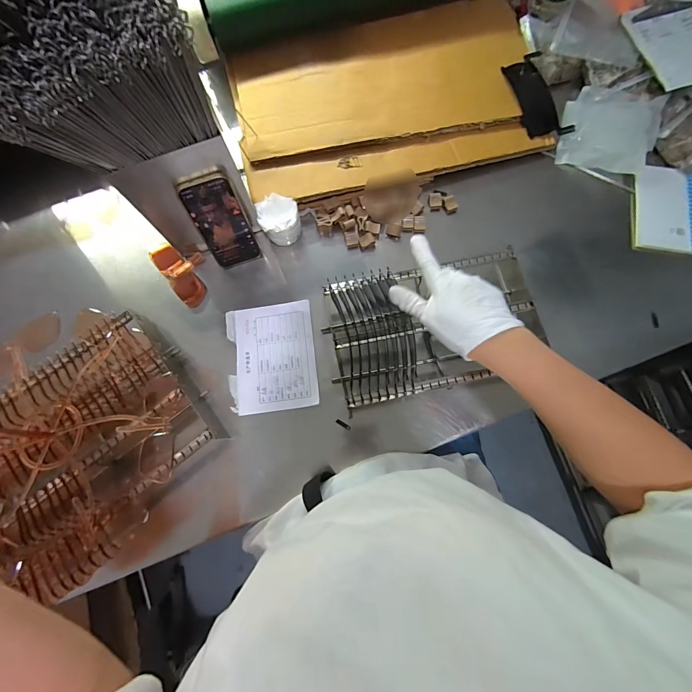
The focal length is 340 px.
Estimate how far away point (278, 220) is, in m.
0.555
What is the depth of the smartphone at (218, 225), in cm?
53.4
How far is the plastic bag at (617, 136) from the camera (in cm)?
63.0
